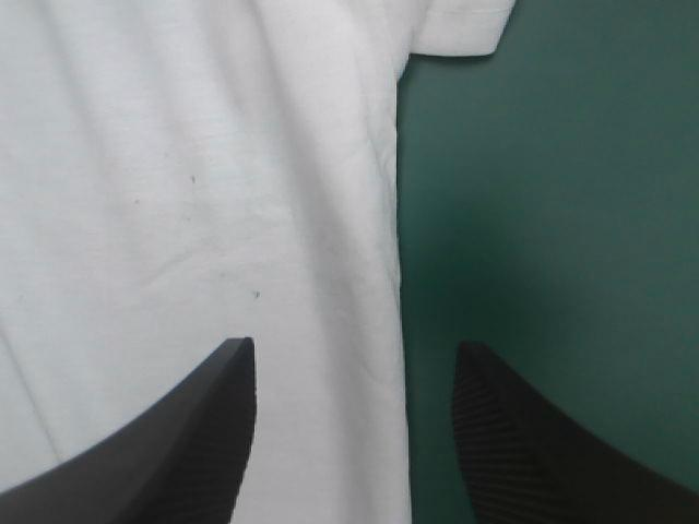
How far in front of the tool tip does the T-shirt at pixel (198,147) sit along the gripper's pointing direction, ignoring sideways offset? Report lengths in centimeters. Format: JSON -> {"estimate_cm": 11.6}
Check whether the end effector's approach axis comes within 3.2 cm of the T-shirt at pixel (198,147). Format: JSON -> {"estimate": false}
